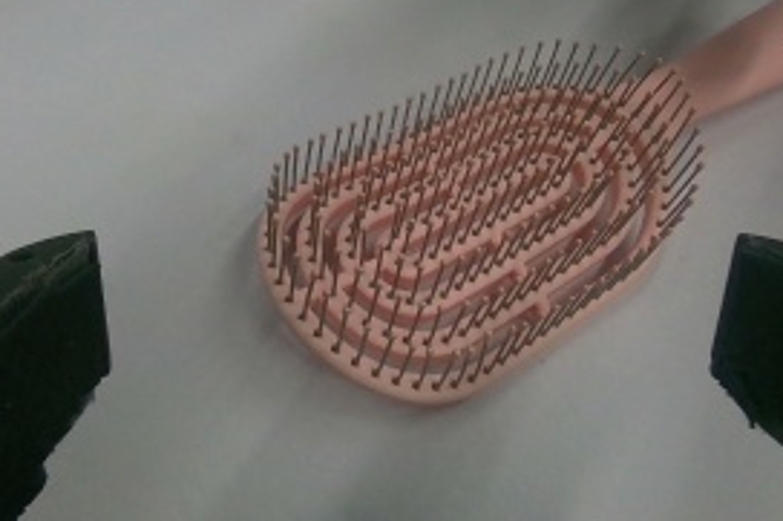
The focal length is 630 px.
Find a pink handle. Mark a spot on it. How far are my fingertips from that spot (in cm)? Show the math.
Where the fingertips would meet: at (407, 254), depth ≈ 11.4 cm
Pink handle: at (747, 61), depth ≈ 19.8 cm
Forward = object depth - fingertip depth = 19.8 - 11.4 = 8.4 cm
Right of the fingertips ≈ 11.5 cm
Down from the fingertips ≈ -5.6 cm
Total distance = √(forward² + right² + down²) = √(8.4² + 11.5² + (-5.6)²) = 15.3 cm
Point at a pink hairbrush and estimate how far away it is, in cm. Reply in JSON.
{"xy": [473, 217], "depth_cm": 16.6}
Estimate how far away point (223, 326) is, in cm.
15.5
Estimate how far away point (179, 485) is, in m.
0.134
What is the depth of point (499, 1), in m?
0.240
